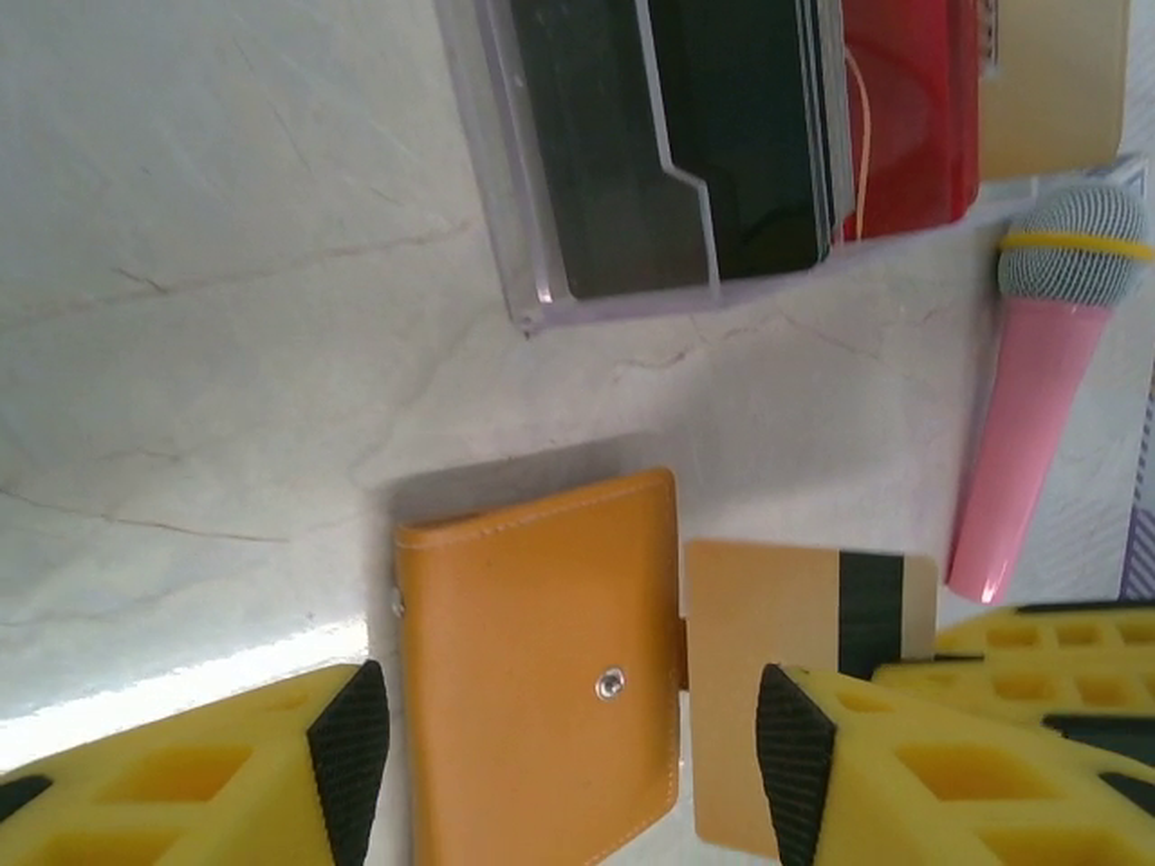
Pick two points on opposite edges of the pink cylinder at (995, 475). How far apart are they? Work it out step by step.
Physical span: about 13.0 cm
Opposite edges: (953, 589), (1060, 303)
Span in the image = sqrt((1060 - 953)^2 + (589 - 303)^2) = 305 px
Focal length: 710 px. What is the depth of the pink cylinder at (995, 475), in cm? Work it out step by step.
Distance from the camera = focal length * physical span / span in the image = 710 * 13.0 / 305 = 30.3 cm
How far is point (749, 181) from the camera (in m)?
0.131
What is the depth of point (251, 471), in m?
0.133
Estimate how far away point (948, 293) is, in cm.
28.4
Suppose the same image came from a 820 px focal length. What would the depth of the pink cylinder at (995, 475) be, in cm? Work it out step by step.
Distance from the camera = focal length * physical span / span in the image = 820 * 13.0 / 305 = 35.0 cm
